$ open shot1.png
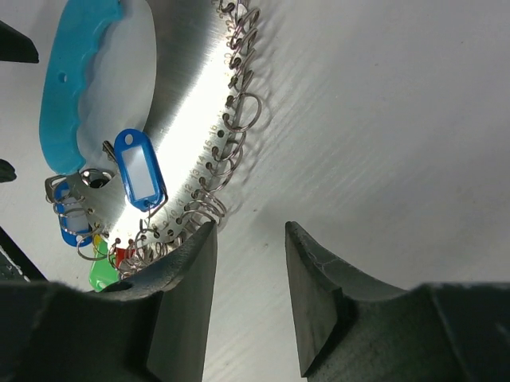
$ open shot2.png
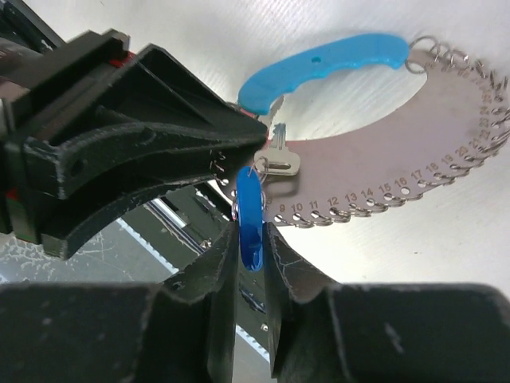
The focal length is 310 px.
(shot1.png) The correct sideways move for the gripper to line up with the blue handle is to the left.
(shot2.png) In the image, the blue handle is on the right.
